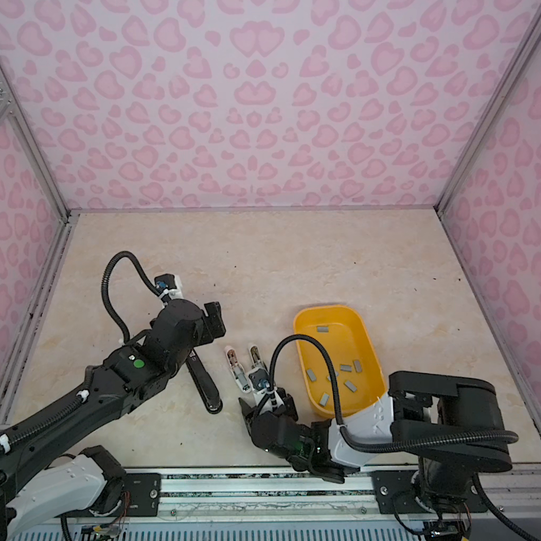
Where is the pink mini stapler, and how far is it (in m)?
(229, 351), 0.869 m
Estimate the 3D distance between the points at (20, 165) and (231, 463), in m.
0.896
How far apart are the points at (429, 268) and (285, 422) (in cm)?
67.8
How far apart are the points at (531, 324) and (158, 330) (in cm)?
88.3
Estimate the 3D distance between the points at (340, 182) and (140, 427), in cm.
85.6
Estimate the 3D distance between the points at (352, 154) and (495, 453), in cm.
84.6
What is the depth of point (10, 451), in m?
0.436
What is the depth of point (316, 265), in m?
1.098
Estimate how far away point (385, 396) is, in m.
0.525
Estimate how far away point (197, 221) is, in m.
1.212
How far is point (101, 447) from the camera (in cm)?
69.9
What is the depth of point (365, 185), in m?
1.212
